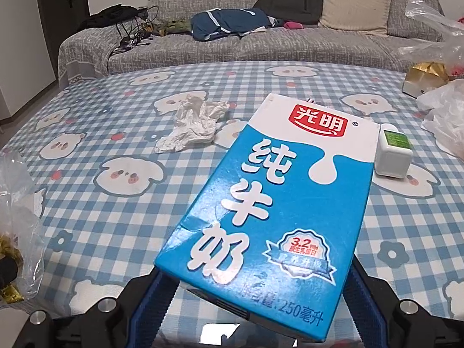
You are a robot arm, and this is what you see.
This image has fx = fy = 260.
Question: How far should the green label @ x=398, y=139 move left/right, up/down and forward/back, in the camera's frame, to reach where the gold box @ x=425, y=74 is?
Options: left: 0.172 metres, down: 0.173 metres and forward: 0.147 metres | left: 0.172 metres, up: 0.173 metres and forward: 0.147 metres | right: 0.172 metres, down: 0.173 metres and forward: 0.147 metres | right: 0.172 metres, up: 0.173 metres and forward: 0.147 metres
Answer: right: 0.172 metres, up: 0.173 metres and forward: 0.147 metres

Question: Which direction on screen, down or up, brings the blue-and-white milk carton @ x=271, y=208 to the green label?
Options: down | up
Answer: up

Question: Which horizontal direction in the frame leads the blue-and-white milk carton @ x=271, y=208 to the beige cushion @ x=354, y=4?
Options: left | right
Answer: right

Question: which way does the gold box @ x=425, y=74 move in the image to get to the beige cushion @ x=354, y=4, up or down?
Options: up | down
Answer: up

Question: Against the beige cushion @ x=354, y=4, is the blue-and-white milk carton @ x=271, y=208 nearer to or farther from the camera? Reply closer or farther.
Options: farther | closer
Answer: closer

